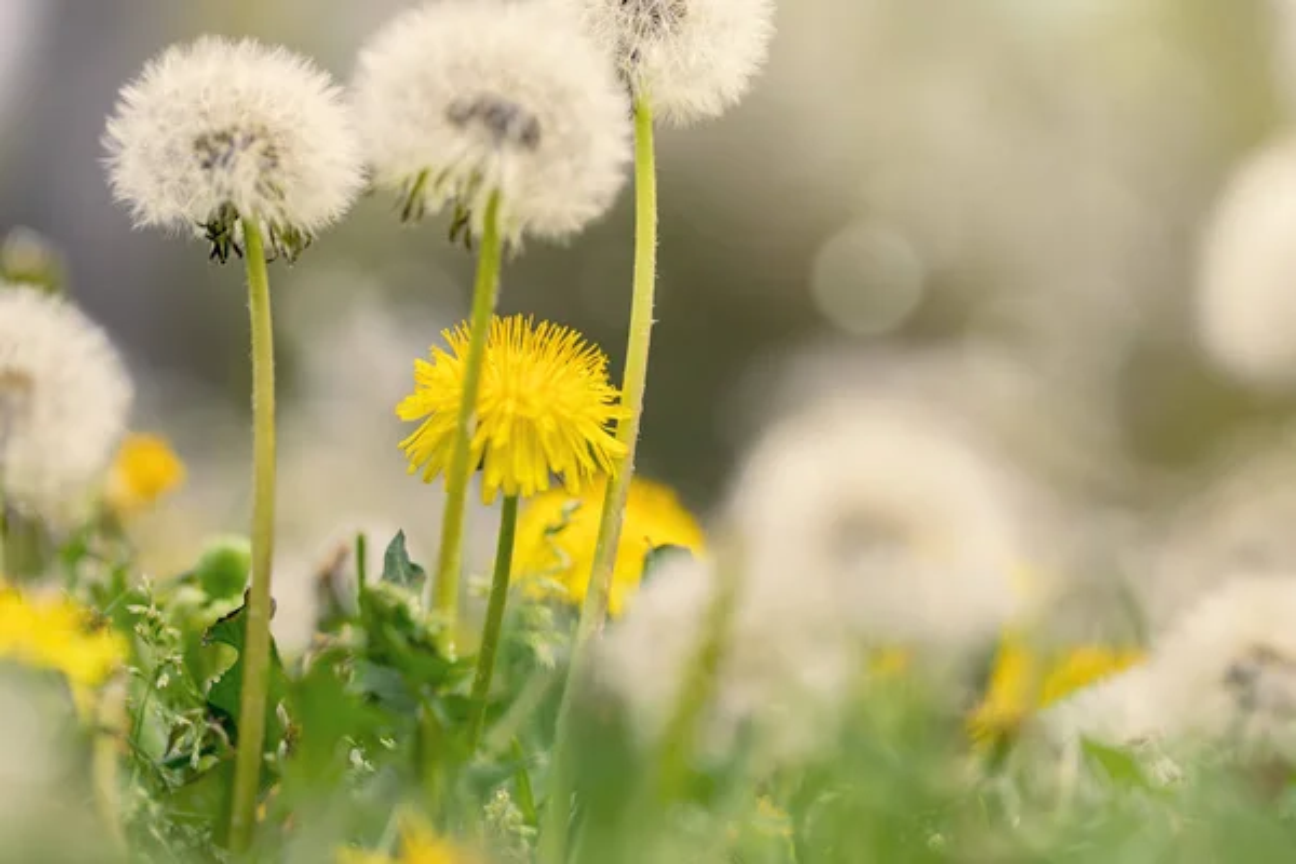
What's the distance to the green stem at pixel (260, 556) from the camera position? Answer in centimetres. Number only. 33.8
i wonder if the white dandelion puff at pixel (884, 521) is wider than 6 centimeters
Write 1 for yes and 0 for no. 0
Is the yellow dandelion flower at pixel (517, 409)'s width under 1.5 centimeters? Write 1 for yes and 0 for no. 0
